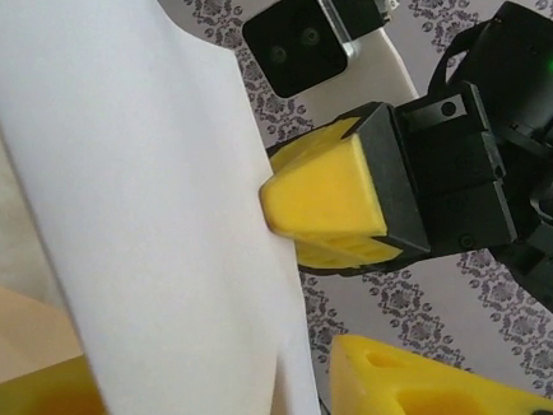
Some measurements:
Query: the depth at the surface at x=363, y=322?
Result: It's roughly 0.810 m from the lens.
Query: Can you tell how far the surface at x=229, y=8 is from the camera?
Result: Looks like 0.746 m.
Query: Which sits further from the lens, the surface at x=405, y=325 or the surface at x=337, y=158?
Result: The farther one is the surface at x=405, y=325.
